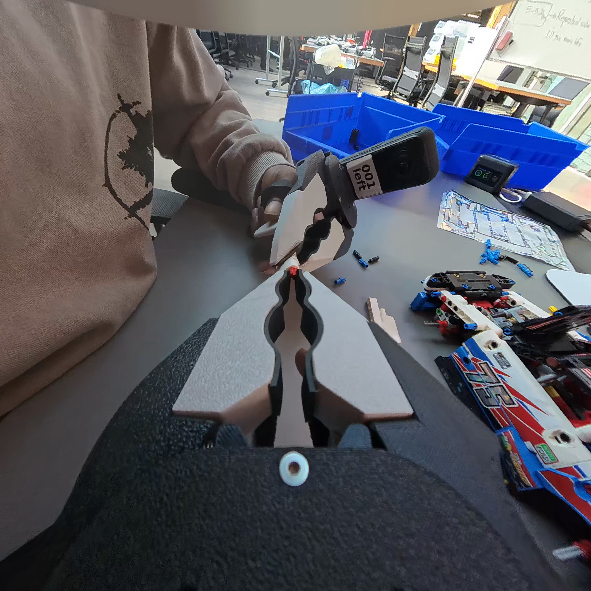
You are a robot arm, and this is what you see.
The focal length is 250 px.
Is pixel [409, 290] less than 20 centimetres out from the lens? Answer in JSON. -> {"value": false}
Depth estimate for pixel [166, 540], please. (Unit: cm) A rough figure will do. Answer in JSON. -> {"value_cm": 4}
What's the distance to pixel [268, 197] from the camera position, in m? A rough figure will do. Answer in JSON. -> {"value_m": 0.23}
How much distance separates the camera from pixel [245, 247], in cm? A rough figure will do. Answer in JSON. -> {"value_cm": 30}
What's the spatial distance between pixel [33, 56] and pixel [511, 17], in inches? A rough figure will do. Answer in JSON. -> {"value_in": 129}
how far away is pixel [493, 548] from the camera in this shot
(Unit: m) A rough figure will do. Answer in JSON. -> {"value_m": 0.04}
